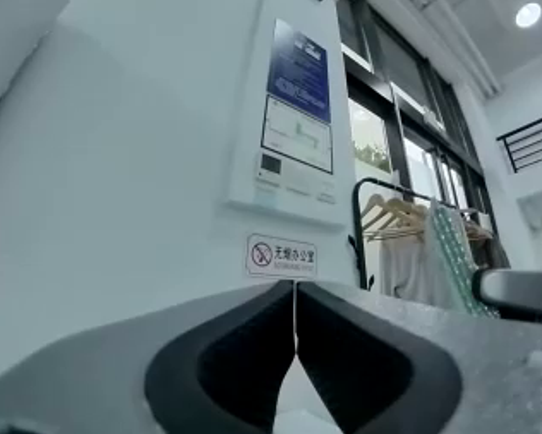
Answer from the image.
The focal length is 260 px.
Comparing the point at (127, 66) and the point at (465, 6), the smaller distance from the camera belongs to the point at (127, 66).
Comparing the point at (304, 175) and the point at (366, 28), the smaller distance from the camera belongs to the point at (304, 175).
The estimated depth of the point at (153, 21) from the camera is 62.4 centimeters.
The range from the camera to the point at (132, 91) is 57.8 centimeters.
